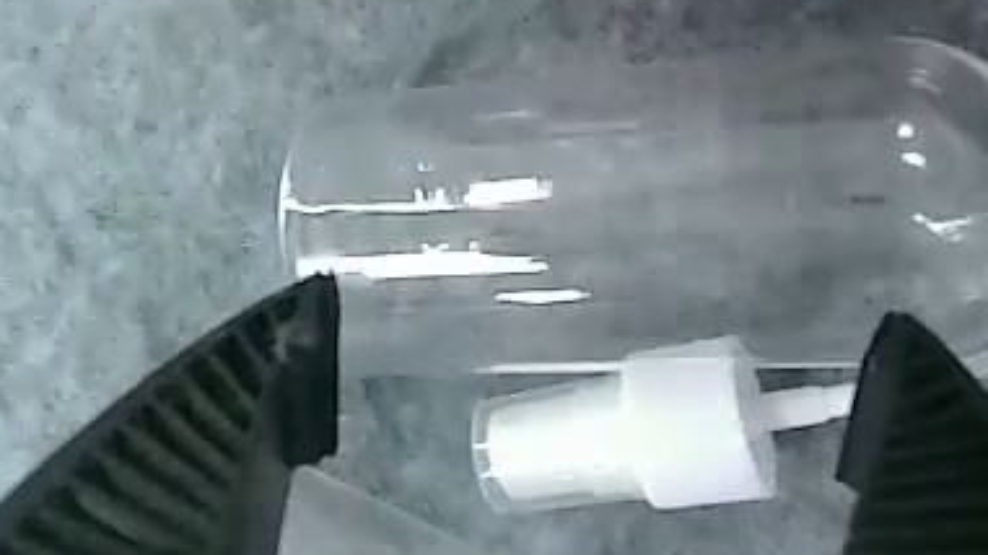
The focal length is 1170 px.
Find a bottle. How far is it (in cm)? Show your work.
Position in the image: (564, 221)
Opposite edges: (724, 56), (757, 361)
Apparent span = sqrt((757 - 724)^2 + (361 - 56)^2) = 307 px
Actual span ≈ 4.6 cm
Distance = focal length * actual span / apparent span = 1170 * 4.6 / 307 = 17.5 cm
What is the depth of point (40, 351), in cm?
22.9
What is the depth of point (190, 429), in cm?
10.2
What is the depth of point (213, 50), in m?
0.216
